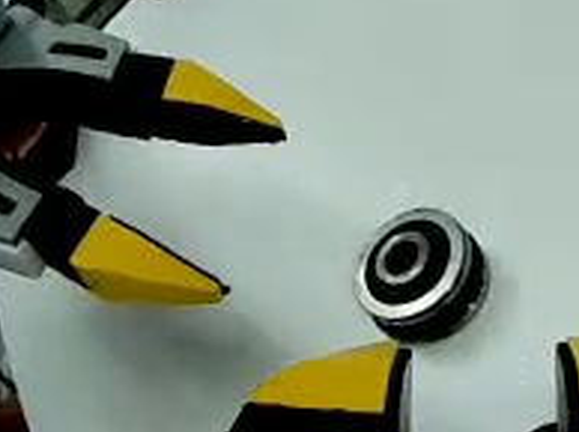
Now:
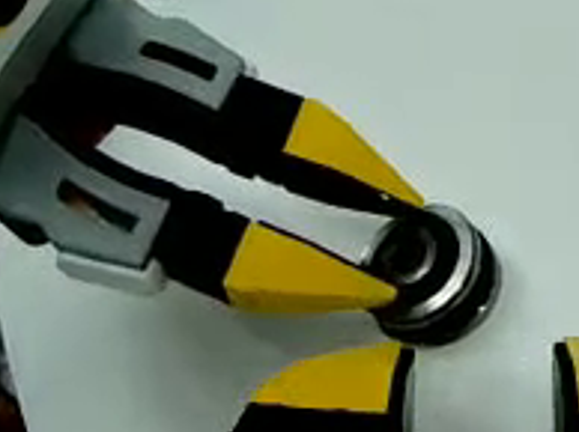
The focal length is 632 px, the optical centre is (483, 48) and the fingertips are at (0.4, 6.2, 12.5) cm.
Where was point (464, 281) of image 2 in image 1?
[455, 280]
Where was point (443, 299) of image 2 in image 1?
[434, 298]
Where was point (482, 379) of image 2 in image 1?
[477, 378]
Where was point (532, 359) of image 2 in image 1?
[529, 358]
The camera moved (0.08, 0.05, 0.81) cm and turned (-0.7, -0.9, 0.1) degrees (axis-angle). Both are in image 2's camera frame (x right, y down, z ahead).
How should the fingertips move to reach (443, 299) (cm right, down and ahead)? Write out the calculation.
Same point in image 1: (434, 298)
Lens distortion: significant, but it mostly cancels in the depth
Without the rotation = (434, 298) rotated by (0.7, 0.9, -0.1) degrees = (445, 289)
Disparity in y = 289 - 299 = -10 px
Pixels from centre = 289 - 48 = 241 px
Depth = (focal length × move down - pixels from centre × move ahead) / disparity = (632 × 0.05 - 241 × 0.81) / (-10) = (31.6 - 195.21) / (-10) = -163.61 / (-10) = 16.4 cm
Right of the camera ≈ -1.1 cm
Down from the camera ≈ 6.9 cm
From the fingertips = (right, down, depth) - fingertips = (-1.1, 6.9, 16.4) - (0.4, 6.2, 12.5) = (-1.5, 0.7, 3.9) cm
Between the fingers? no
